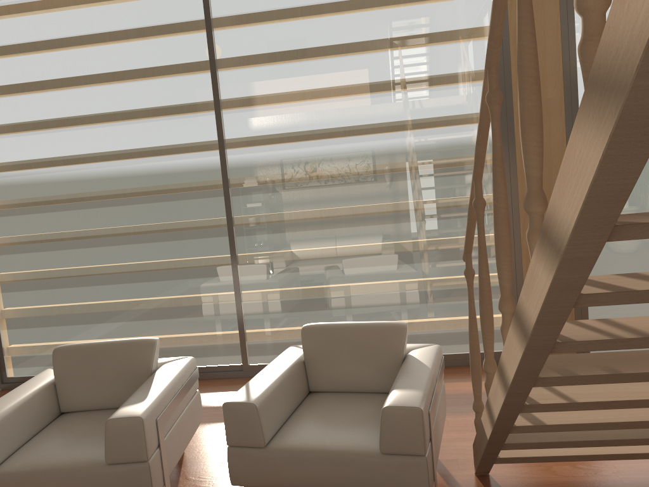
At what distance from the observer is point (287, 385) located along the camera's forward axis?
2.76 meters

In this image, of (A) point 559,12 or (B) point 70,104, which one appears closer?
(A) point 559,12

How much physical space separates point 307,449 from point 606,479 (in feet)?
4.68

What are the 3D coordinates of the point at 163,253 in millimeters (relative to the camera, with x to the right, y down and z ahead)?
(-1312, 85, 4573)

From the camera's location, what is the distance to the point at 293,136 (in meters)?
4.33

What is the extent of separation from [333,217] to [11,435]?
257cm

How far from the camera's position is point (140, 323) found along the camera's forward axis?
4660 mm

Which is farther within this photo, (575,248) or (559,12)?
(559,12)

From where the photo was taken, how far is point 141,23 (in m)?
4.39

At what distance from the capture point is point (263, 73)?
14.1ft

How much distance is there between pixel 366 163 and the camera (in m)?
4.29

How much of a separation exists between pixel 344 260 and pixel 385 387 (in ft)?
5.36

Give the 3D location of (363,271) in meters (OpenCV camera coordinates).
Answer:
(0.30, 0.22, 4.38)

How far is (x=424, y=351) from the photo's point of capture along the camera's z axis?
292 centimetres

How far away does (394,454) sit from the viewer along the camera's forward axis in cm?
229

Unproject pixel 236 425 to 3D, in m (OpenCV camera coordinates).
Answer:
(-0.38, 0.79, 2.46)

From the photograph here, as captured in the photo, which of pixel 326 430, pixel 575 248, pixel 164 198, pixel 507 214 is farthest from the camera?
pixel 164 198

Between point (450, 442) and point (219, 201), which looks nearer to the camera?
point (450, 442)

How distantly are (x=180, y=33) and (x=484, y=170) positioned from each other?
2562mm

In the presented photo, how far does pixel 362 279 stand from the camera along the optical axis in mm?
4391

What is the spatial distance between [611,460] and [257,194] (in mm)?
2928

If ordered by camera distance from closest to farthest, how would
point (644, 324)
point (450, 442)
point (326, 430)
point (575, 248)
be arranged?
point (575, 248) → point (644, 324) → point (326, 430) → point (450, 442)

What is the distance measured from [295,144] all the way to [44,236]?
7.34ft
